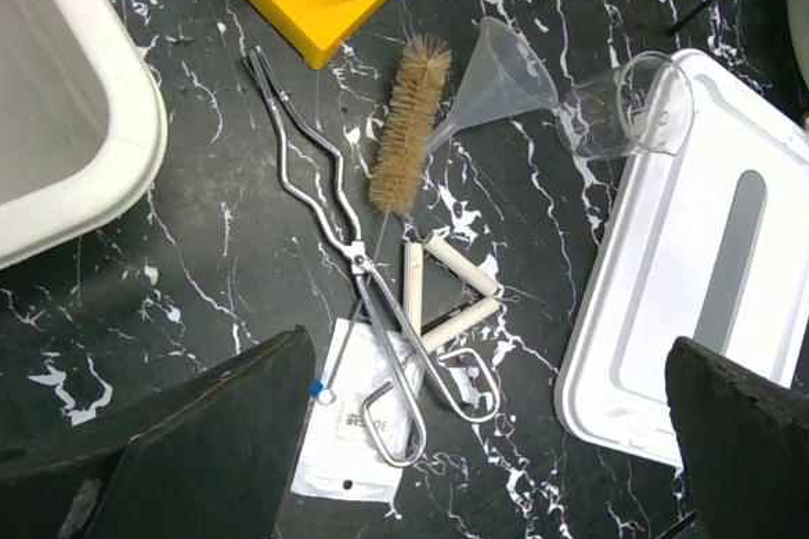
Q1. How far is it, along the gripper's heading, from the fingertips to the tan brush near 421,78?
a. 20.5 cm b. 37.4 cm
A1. a

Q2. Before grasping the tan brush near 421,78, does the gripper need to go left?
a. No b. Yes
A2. b

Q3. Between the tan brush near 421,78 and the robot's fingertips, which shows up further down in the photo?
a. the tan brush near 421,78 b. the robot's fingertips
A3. b

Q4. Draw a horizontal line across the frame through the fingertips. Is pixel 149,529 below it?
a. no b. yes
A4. b

